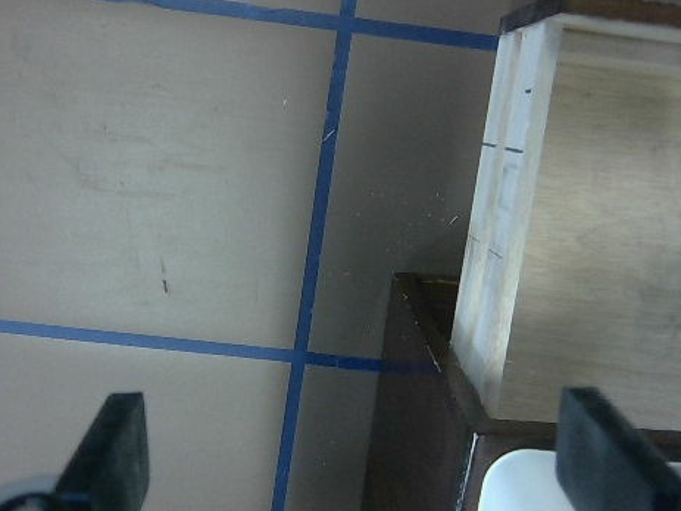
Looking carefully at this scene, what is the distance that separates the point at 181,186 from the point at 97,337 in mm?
129

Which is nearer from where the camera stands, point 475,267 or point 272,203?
point 475,267

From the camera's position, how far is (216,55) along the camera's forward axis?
1.444 feet

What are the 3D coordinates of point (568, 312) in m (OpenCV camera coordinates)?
(0.120, 0.030, 0.371)

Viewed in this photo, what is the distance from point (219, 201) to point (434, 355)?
7.46 inches

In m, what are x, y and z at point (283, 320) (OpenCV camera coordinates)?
(-0.042, 0.047, 0.497)

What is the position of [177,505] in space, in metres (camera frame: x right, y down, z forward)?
(-0.127, 0.194, 0.536)

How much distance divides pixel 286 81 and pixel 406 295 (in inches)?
6.32

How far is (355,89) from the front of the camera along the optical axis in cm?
45.3

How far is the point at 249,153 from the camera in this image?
1.511ft

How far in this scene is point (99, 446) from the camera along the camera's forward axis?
4.66 inches

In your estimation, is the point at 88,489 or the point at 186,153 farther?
the point at 186,153

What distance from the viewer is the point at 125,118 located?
1.468 ft

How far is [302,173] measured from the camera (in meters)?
0.467

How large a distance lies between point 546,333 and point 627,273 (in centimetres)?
5.2

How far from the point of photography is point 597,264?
36.7cm

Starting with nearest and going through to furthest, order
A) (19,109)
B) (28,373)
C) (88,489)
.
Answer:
(88,489)
(19,109)
(28,373)

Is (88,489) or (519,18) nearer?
(88,489)

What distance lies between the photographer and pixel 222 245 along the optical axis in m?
0.478

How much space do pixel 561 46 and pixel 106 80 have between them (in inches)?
11.23

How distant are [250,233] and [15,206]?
0.162m

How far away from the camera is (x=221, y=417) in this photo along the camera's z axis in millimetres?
517

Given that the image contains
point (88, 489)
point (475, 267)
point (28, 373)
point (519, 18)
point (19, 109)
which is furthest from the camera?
point (28, 373)
